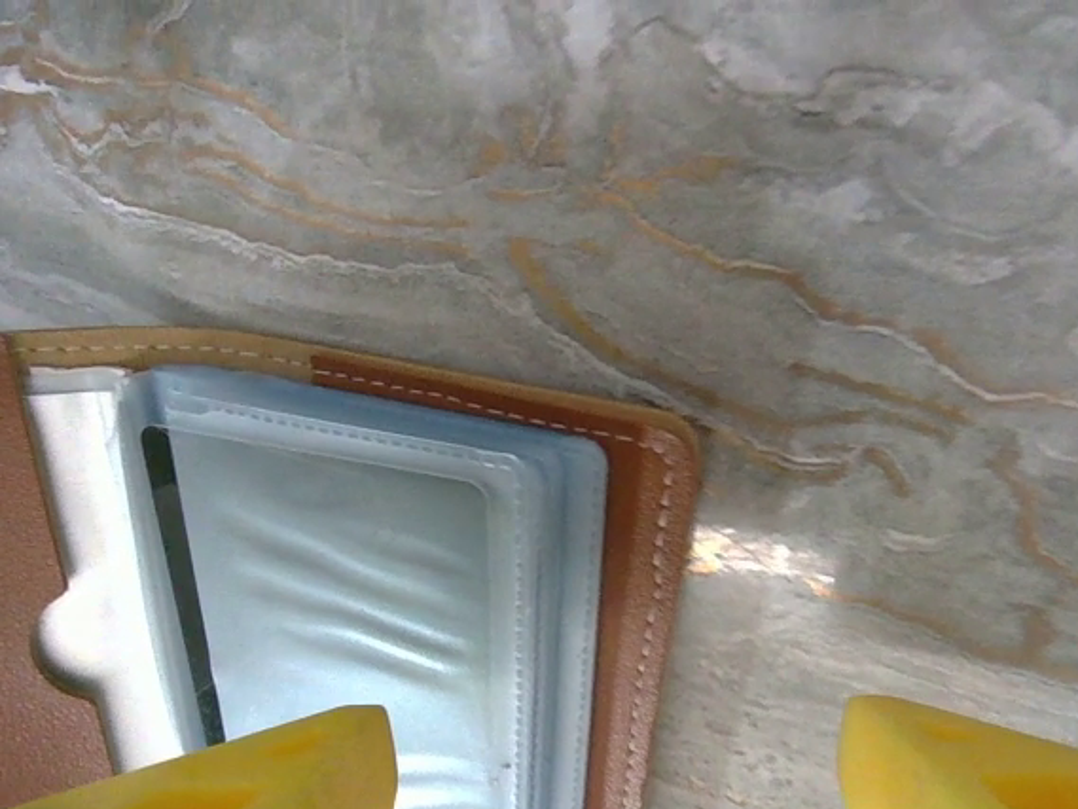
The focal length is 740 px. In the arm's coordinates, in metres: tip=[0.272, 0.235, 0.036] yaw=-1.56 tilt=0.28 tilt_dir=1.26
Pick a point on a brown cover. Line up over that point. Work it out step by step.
Brown cover: at (646, 444)
Spot straight below the gripper: (652, 642)
Gap right in the image ≈ 0.000 m
Gap up in the image ≈ 0.033 m
Image right, in the arm's axes = (cos(yaw), sin(yaw)) = (cos(-1.56), sin(-1.56)) = (0.011, -1.000)
Image up, in the arm's axes = (-sin(yaw), cos(yaw)) = (1.000, 0.011)
Move = gap right * image right + gap up * image up = 0.000 * (0.011, -1.000) + 0.033 * (1.000, 0.011) = (0.033, 0.000) m
Goal = tip + move = (0.272, 0.235) + (0.033, 0.000) = (0.305, 0.235) m
Distance to move = sqrt(0.033^2 + 0.000^2) = 0.033 m
Lined up before the move (within 0.02 m)? 0.033 >= 0.02, so no
